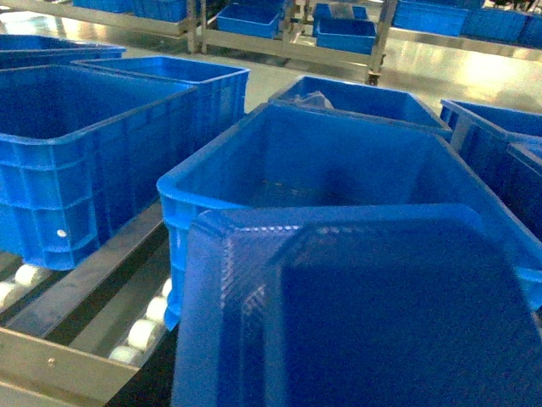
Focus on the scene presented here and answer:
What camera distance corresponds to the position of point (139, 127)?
0.49m

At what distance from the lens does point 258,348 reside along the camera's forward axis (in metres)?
0.09

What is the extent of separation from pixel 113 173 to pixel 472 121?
2.379 feet

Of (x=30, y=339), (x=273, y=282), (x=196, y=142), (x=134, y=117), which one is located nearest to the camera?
(x=273, y=282)

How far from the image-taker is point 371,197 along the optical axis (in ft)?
2.18

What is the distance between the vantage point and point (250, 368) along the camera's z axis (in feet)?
0.28

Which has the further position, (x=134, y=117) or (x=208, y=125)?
(x=208, y=125)

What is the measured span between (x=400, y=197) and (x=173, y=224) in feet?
1.58

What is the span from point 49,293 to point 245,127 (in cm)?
31.2

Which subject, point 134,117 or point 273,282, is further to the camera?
point 134,117

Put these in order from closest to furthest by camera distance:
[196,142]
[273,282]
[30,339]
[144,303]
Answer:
[273,282], [30,339], [144,303], [196,142]

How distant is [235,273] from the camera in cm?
12.0

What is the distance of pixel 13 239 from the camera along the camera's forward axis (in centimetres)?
40.9

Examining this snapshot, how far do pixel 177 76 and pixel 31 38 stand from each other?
1.645 feet

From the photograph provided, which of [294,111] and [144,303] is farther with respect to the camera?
[294,111]

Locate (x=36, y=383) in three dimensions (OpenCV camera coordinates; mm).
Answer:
(-232, 164, 327)

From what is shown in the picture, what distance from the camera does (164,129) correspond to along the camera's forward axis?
585 mm

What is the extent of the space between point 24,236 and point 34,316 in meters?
0.11

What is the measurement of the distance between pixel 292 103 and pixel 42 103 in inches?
19.91

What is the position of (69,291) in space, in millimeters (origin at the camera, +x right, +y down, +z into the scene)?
(-224, 84, 364)

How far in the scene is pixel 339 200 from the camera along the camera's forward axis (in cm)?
65.9

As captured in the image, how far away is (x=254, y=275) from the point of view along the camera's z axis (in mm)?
113

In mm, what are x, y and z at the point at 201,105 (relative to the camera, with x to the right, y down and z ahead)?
(-168, -233, 743)
